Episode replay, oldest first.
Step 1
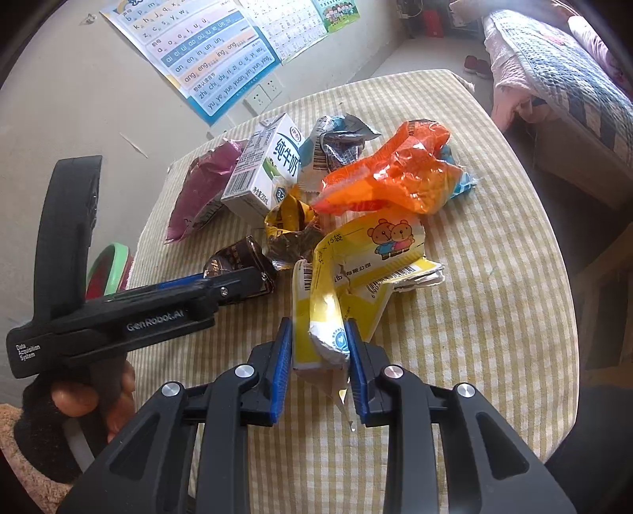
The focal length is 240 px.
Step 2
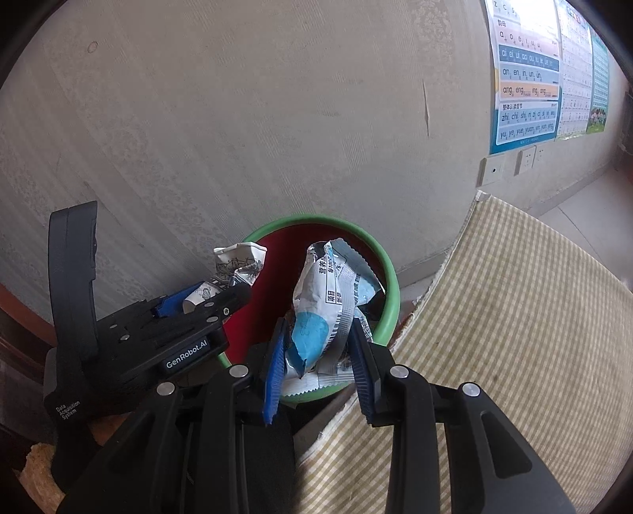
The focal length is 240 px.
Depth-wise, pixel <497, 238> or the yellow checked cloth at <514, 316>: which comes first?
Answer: the yellow checked cloth at <514, 316>
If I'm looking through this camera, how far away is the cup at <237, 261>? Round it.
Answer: about 7 in
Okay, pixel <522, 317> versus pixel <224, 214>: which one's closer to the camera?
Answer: pixel <522, 317>
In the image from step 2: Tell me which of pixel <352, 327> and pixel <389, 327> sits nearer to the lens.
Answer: pixel <352, 327>
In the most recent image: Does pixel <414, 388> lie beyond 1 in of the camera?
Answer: yes
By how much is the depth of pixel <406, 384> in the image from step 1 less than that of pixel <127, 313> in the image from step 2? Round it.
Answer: 3 in
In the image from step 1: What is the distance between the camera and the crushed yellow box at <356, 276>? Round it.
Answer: about 5 in
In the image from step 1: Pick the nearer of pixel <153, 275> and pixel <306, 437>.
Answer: pixel <306, 437>
